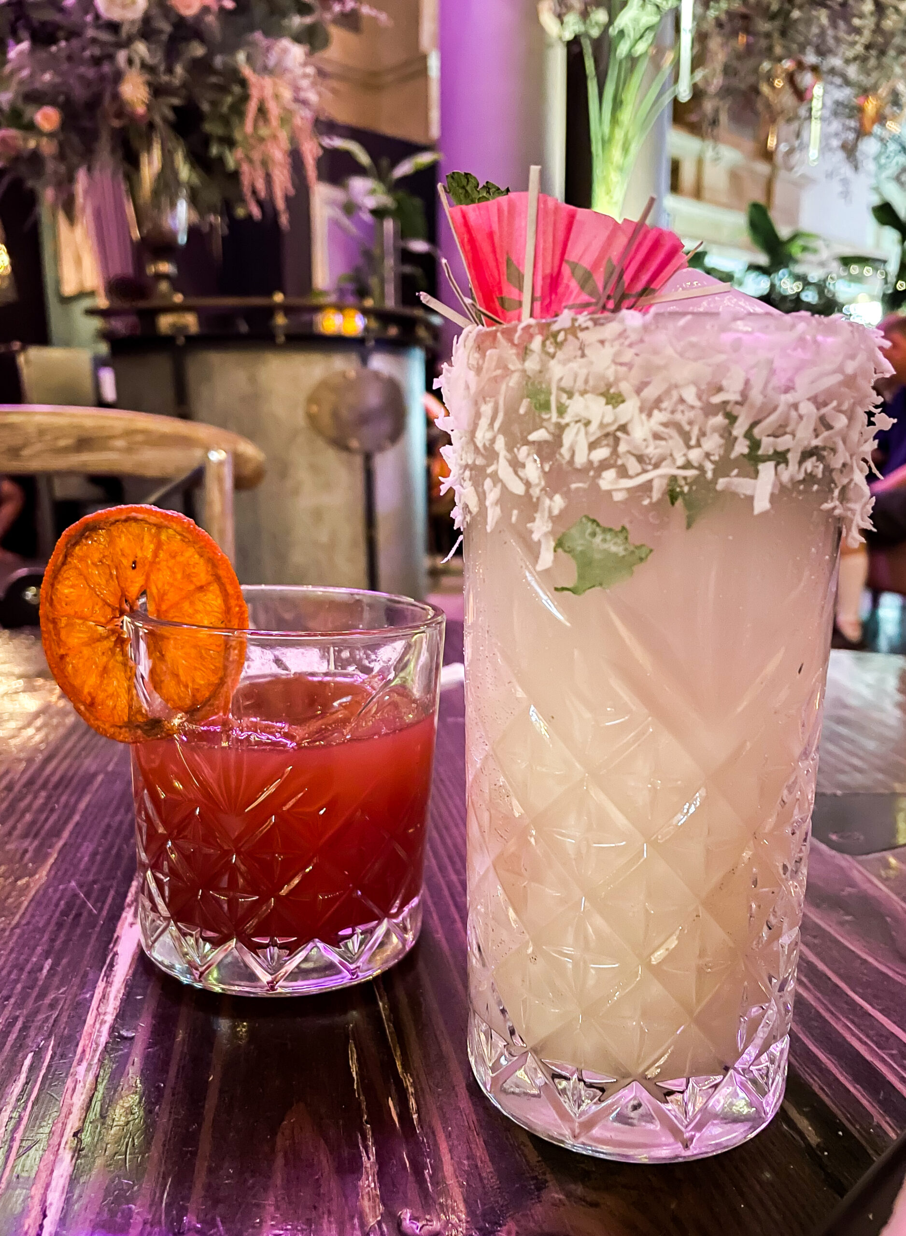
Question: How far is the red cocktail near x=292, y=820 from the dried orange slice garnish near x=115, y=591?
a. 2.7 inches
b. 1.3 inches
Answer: a. 2.7 inches

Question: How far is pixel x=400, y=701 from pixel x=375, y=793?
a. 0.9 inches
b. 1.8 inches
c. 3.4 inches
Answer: a. 0.9 inches

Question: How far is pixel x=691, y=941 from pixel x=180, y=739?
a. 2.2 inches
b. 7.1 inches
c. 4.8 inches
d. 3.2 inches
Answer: c. 4.8 inches

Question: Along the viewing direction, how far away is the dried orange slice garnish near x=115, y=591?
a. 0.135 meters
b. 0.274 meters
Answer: b. 0.274 meters

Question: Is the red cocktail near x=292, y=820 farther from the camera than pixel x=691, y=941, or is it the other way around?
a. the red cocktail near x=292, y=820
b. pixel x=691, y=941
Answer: a. the red cocktail near x=292, y=820

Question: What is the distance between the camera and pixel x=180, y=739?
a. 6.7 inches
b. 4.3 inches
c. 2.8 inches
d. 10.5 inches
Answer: d. 10.5 inches

